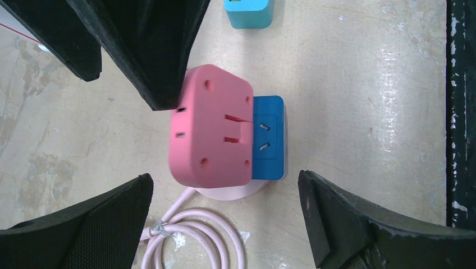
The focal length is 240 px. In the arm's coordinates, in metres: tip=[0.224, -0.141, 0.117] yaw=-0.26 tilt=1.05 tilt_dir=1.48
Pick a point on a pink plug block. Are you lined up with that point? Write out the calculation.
Pink plug block: at (210, 149)
Spot straight below the gripper: (228, 176)
Error right in the image ≈ 0.000 m
Error up in the image ≈ 0.012 m
Image right, in the arm's axes = (cos(yaw), sin(yaw)) = (cos(-0.26), sin(-0.26)) = (0.966, -0.257)
Image up, in the arm's axes = (-sin(yaw), cos(yaw)) = (0.257, 0.966)
Move = error right × image right + error up × image up = 0.000 × (0.966, -0.257) + 0.012 × (0.257, 0.966) = (0.003, 0.012) m
Target = tip + move = (0.224, -0.141) + (0.003, 0.012) = (0.227, -0.129) m
Distance to move = √(0.003² + 0.012²) = 0.012 m
Lined up (within 0.02 m)? 0.012 < 0.02, so yes
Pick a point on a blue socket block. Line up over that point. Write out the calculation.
Blue socket block: at (250, 12)
Spot straight below the gripper: (228, 176)
Error right in the image ≈ -0.004 m
Error up in the image ≈ 0.170 m
Image right, in the arm's axes = (cos(yaw), sin(yaw)) = (cos(-0.26), sin(-0.26)) = (0.966, -0.257)
Image up, in the arm's axes = (-sin(yaw), cos(yaw)) = (0.257, 0.966)
Move = error right × image right + error up × image up = -0.004 × (0.966, -0.257) + 0.170 × (0.257, 0.966) = (0.040, 0.165) m
Target = tip + move = (0.224, -0.141) + (0.040, 0.165) = (0.264, 0.024) m
Distance to move = √(0.040² + 0.165²) = 0.170 m
Lined up to begin with (within 0.02 m)? 0.170 ≥ 0.02, so no
